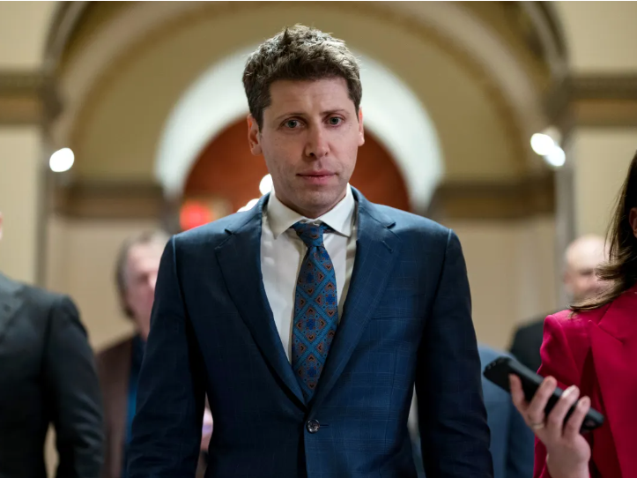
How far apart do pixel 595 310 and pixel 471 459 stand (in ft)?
1.91

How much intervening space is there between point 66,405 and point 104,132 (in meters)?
7.36

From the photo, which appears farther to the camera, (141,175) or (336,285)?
(141,175)

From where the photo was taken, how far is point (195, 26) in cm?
1040

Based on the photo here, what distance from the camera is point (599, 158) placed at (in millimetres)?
7545

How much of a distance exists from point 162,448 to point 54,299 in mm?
1408

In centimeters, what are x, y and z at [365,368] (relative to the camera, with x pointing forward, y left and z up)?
(222, -11, -30)

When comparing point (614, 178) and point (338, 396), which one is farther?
point (614, 178)

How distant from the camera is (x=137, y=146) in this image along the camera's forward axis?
10.3m

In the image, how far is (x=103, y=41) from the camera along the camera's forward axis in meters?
10.1

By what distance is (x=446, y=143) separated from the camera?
10.5 meters

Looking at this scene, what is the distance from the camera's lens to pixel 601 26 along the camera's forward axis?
25.1ft

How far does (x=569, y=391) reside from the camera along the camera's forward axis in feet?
6.53

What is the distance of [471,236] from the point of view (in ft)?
34.5

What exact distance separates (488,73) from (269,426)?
872cm

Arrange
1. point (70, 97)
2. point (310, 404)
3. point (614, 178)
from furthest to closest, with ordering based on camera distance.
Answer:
point (70, 97), point (614, 178), point (310, 404)

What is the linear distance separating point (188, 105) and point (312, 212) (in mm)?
8906

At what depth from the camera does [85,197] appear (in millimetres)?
10253

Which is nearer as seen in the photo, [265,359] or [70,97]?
[265,359]

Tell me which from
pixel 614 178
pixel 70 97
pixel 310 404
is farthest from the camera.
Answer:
pixel 70 97

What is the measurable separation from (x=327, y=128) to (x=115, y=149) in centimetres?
837

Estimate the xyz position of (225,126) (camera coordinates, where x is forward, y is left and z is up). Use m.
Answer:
(13.03, 1.27, 1.53)

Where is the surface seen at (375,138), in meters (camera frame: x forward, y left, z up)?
(13.20, -0.79, 1.39)
